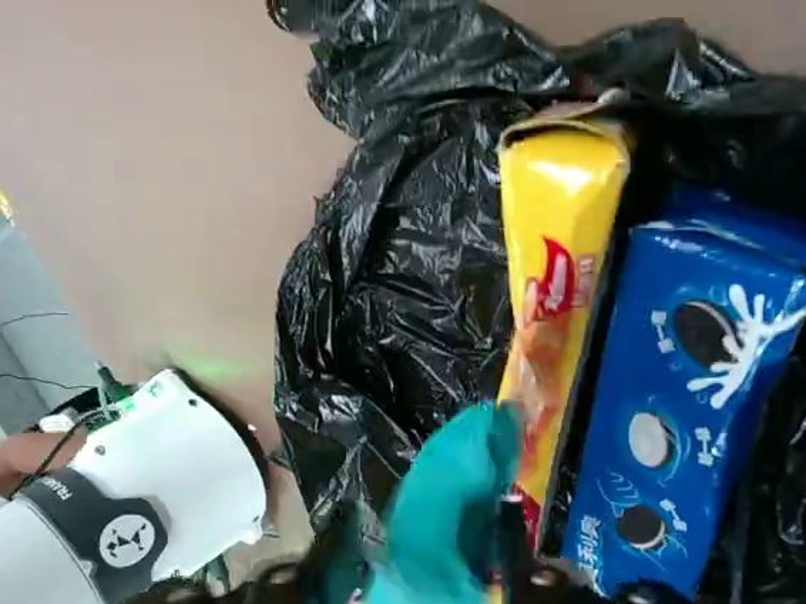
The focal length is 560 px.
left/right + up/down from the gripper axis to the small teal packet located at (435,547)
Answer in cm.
right 0.2 centimeters and down 0.2 centimeters

